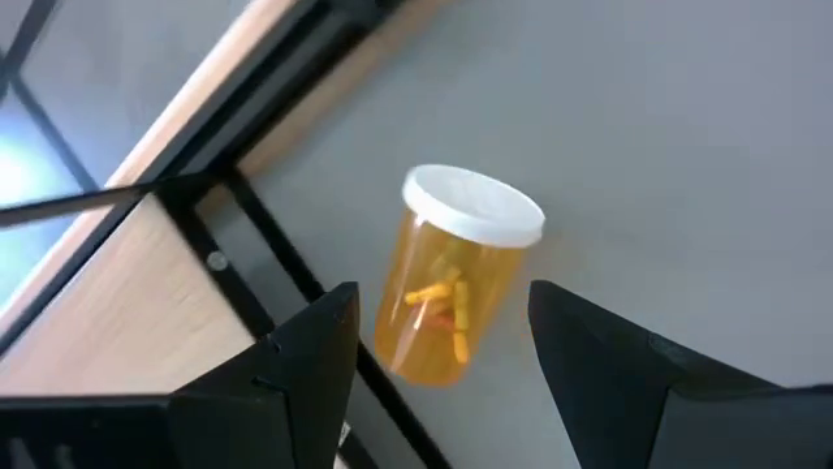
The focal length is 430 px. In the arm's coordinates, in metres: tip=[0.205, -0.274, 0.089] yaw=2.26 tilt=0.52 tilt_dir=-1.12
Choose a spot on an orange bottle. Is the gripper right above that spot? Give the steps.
Orange bottle: pixel (453, 276)
Spot straight below the gripper: (480, 282)
Gap right in the image ≈ -0.007 m
Gap up in the image ≈ 0.002 m
Image right, in the arm's axes = (cos(yaw), sin(yaw)) = (cos(2.26), sin(2.26)) = (-0.636, 0.772)
Image up, in the arm's axes = (-sin(yaw), cos(yaw)) = (-0.772, -0.636)
Move = gap right · image right + gap up · image up = -0.007 · (-0.636, 0.772) + 0.002 · (-0.772, -0.636) = (0.003, -0.007) m
Goal = tip + move = (0.205, -0.274) + (0.003, -0.007) = (0.208, -0.281) m
Distance to move = √(0.003² + (-0.007)²) = 0.008 m
Lined up (within 0.02 m)? 0.008 < 0.02, so yes
